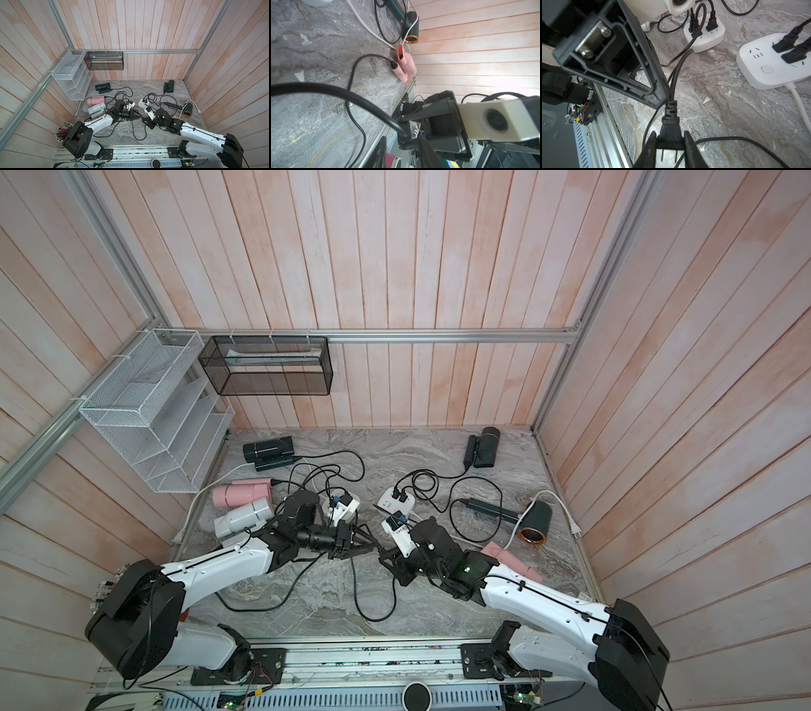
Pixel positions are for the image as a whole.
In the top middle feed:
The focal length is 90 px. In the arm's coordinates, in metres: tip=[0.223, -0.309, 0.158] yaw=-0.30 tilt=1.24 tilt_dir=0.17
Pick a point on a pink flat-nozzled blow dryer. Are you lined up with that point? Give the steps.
Pink flat-nozzled blow dryer: at (405, 65)
Going straight down, the gripper lands at: (318, 120)
Gap right in the picture ≈ 0.274 m
Gap up in the picture ≈ 0.119 m
Picture right, in the arm's axes = (cos(yaw), sin(yaw)) = (cos(-0.30), sin(-0.30)) = (0.955, -0.296)
Picture up, in the arm's axes = (-sin(yaw), cos(yaw)) = (0.296, 0.955)
Move = gap right · picture right + gap up · picture up = 0.274 · (0.955, -0.296) + 0.119 · (0.296, 0.955) = (0.297, 0.033) m
Target = tip + move = (0.223, -0.309) + (0.297, 0.033) = (0.520, -0.276) m
Distance to move = √(0.297² + 0.033²) = 0.299 m
Lined up (within 0.02 m)? 0.299 ≥ 0.02, so no
